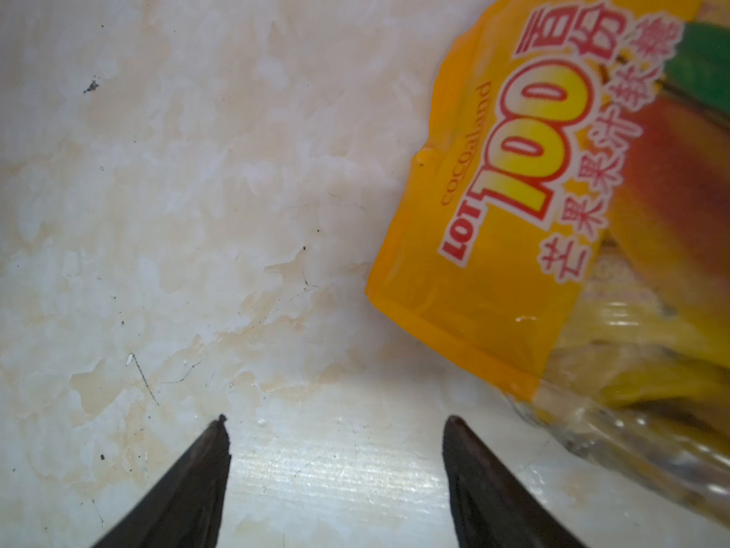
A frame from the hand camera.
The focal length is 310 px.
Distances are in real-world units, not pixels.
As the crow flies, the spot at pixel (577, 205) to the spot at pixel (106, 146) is 26.1 centimetres.
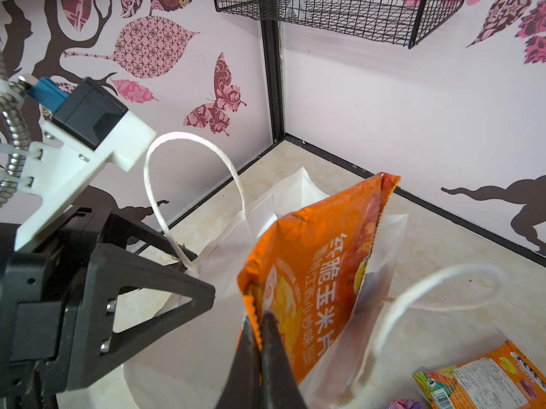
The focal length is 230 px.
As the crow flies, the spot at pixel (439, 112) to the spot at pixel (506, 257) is 27.2 centimetres.
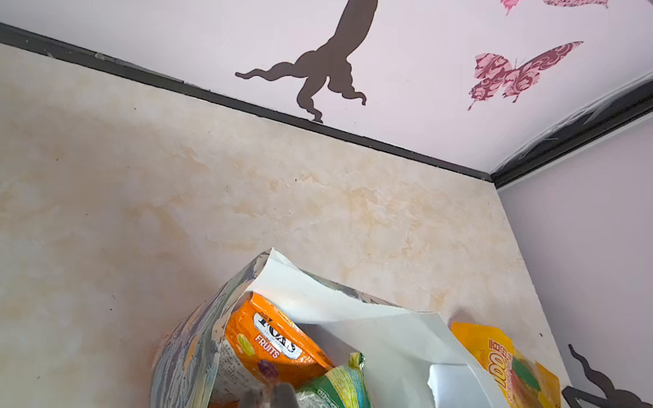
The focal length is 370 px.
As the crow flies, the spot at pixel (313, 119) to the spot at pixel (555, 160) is 58.4 centimetres.
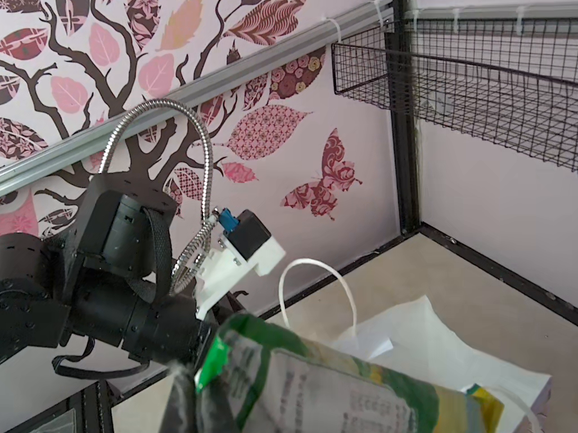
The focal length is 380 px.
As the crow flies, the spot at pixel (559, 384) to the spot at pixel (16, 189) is 79.4 centimetres.
